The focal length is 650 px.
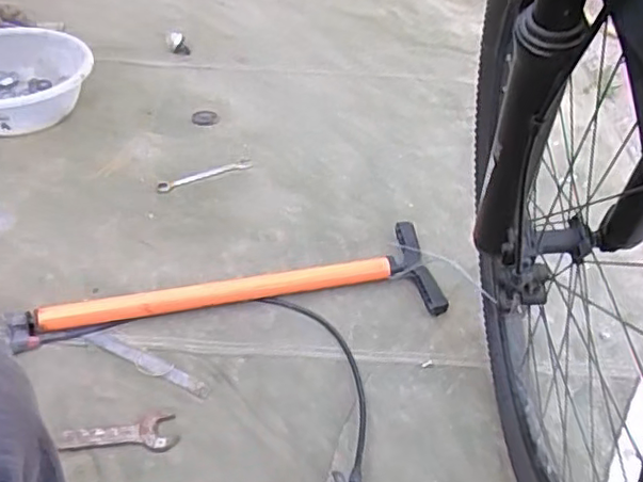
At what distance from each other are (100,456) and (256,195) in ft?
1.804

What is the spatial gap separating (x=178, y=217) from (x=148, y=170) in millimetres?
172

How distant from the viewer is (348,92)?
4.798ft

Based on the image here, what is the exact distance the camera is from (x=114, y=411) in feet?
2.852

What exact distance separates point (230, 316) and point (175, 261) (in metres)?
0.152

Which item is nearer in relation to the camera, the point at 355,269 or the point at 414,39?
the point at 355,269

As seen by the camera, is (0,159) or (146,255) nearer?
(146,255)

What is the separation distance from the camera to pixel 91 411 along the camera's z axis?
867mm

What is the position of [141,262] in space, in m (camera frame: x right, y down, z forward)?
(-0.298, 0.036, 1.077)

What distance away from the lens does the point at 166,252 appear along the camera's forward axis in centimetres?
109.1

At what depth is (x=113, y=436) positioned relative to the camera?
0.837 metres

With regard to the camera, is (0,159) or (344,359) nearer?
(344,359)

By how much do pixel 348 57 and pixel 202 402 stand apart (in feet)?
3.221

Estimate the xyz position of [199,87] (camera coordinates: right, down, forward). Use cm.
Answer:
(-27.7, -34.9, 148.3)

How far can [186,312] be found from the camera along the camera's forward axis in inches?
39.18

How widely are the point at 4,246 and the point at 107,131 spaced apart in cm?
36.5

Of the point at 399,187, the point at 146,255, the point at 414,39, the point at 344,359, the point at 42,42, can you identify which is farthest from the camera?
the point at 414,39

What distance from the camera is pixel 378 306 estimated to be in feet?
3.326

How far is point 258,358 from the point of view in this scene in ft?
3.063

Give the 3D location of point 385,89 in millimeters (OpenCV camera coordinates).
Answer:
(145, -343, 1470)

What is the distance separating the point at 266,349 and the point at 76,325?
0.280m

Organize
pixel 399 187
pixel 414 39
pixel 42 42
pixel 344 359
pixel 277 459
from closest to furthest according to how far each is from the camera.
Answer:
pixel 277 459
pixel 344 359
pixel 399 187
pixel 42 42
pixel 414 39

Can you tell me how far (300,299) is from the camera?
1.020 m
